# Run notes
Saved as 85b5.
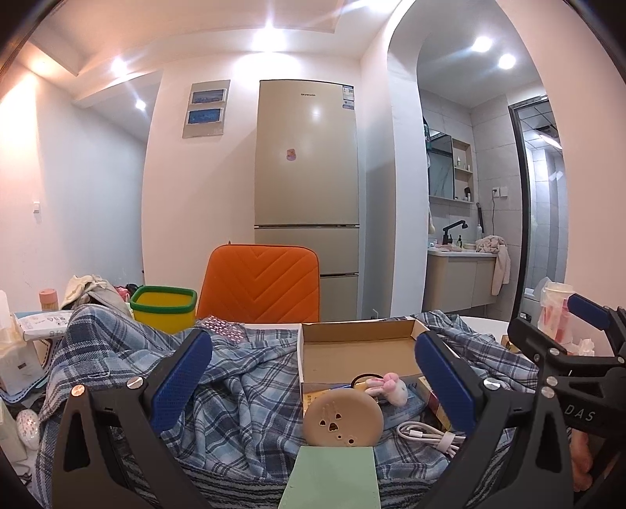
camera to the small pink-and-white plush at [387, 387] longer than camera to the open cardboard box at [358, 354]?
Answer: no
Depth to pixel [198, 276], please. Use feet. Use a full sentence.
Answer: Relative to the camera, pixel [198, 276] sits at a depth of 5.2 ft.
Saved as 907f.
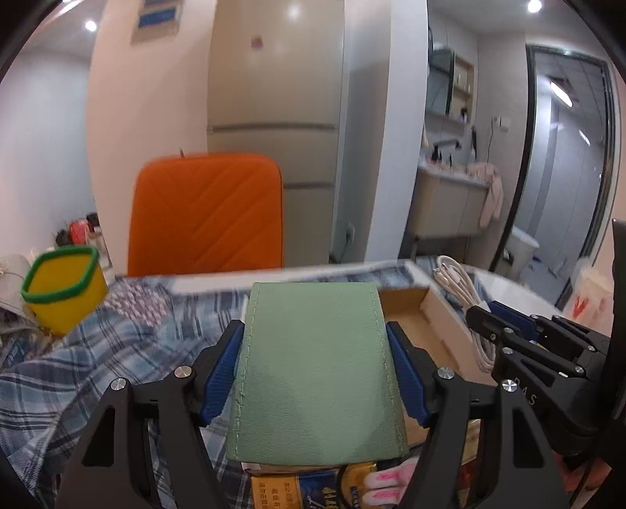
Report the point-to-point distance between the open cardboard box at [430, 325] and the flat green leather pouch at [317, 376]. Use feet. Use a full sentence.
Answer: The flat green leather pouch at [317, 376] lies at a distance from the open cardboard box at [430, 325] of about 0.8 ft.
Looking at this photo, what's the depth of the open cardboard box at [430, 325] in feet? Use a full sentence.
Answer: The camera is separated from the open cardboard box at [430, 325] by 0.9 ft.
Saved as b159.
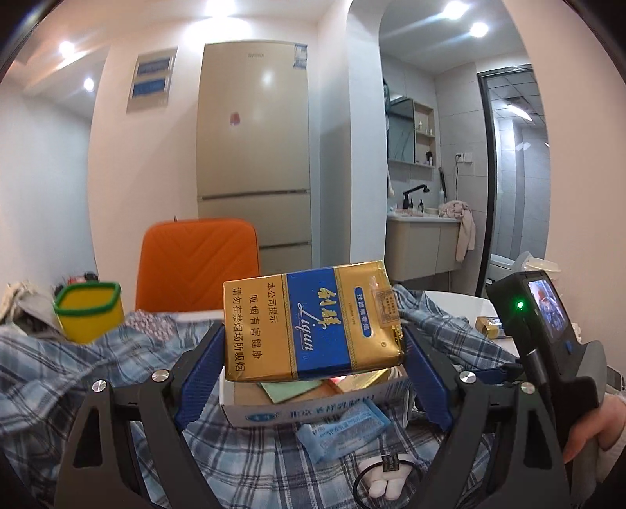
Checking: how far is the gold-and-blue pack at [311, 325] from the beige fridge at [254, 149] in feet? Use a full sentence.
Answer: The gold-and-blue pack at [311, 325] and the beige fridge at [254, 149] sit about 3.4 ft from each other.
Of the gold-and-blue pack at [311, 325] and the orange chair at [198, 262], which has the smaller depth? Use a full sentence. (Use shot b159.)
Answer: Depth-wise, of the gold-and-blue pack at [311, 325] and the orange chair at [198, 262], the nearer is the gold-and-blue pack.
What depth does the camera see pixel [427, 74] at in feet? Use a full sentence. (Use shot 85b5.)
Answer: The estimated depth of pixel [427, 74] from the camera is 4.7 ft.
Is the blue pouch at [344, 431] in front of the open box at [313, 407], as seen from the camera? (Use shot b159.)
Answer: yes
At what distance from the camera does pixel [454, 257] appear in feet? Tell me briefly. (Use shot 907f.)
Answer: In camera coordinates, pixel [454, 257] has a depth of 6.6 ft.
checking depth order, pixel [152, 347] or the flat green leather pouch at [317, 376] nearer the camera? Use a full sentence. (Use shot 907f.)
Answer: Depth-wise, of pixel [152, 347] and the flat green leather pouch at [317, 376], the nearer is the flat green leather pouch at [317, 376].
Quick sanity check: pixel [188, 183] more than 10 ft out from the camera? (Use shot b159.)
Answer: no
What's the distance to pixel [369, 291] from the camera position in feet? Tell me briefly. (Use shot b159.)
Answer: In camera coordinates, pixel [369, 291] has a depth of 0.4 ft.
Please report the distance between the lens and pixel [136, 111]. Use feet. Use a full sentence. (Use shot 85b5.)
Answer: Relative to the camera, pixel [136, 111] sits at a depth of 6.0 ft.
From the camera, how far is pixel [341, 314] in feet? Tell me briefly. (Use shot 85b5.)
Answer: The camera is separated from pixel [341, 314] by 4.1 ft.
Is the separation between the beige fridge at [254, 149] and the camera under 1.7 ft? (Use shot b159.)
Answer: no
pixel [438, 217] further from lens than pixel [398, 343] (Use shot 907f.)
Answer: yes
